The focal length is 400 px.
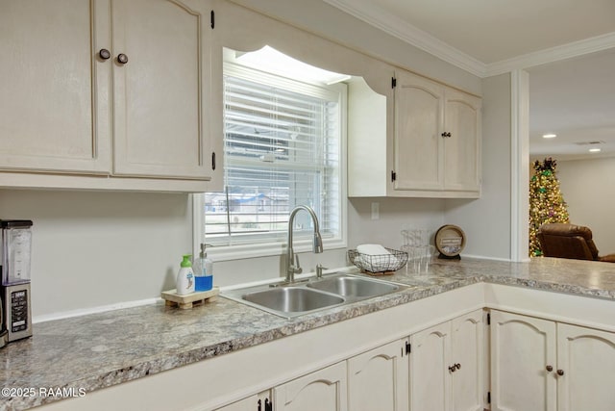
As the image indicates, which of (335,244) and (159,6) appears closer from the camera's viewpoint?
(159,6)

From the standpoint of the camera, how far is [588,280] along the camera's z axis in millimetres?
2143

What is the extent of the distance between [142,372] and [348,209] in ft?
5.24

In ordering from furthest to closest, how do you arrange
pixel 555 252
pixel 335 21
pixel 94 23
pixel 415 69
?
pixel 555 252 → pixel 415 69 → pixel 335 21 → pixel 94 23

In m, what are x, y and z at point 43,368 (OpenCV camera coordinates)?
(-0.66, 0.41, 1.00)

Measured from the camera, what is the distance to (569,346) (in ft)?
6.71

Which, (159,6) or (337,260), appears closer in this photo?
(159,6)

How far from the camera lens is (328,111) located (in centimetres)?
240

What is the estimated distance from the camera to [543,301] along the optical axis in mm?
2125

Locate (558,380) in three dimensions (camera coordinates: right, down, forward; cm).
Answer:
(130, 90, 207)

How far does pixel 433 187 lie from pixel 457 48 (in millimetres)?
959

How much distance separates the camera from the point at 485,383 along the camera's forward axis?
232 centimetres

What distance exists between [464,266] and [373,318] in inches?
47.7

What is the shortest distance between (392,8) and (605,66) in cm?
193

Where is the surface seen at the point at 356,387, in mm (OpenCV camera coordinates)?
(192, 718, 1584)

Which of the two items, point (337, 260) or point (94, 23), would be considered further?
point (337, 260)

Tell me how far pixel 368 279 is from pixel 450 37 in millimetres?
1582

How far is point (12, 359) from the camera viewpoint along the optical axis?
105cm

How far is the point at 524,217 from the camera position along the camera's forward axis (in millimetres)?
2791

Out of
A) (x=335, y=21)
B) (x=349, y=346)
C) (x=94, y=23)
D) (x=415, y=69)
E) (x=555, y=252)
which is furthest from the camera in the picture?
(x=555, y=252)

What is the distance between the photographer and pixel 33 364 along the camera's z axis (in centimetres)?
103

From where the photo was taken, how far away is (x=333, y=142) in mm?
2414

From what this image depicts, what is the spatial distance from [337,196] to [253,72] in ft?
2.83
